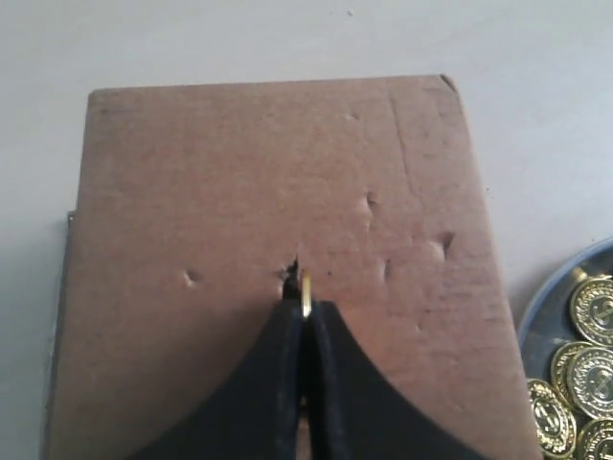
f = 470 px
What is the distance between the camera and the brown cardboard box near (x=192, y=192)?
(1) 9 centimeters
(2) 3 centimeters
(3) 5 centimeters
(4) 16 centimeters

(4)

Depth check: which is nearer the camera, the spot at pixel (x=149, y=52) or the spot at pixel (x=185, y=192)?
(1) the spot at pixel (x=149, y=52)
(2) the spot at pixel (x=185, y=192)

(2)

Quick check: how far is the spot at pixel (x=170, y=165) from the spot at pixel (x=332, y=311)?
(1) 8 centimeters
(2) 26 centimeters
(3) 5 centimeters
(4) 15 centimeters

(1)

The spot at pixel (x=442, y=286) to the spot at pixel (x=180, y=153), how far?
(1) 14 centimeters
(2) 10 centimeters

(2)

